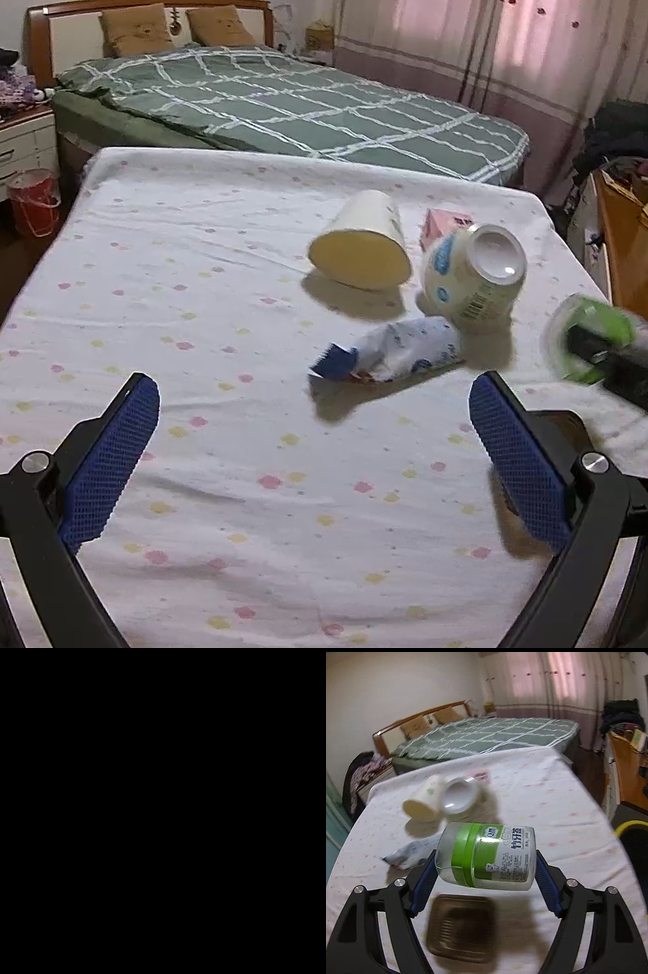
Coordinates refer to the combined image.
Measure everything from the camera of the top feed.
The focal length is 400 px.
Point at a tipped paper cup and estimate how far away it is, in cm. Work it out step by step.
Pixel: (361, 249)
Endpoints: (336, 217), (408, 279)
Span in pixels = √((408 - 336)² + (279 - 217)²) = 95 px
True span ≈ 8.0 cm
Distance from the camera = focal length · true span / span in pixels = 400 · 8.0 / 95 = 33.7 cm
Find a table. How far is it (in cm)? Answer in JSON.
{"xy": [183, 493], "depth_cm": 18.0}
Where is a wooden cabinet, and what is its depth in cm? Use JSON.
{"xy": [631, 240], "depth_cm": 105.5}
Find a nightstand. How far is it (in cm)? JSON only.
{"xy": [2, 162], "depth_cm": 139.7}
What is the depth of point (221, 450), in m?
0.205
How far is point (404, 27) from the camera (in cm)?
280.9
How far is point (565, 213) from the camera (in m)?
2.510
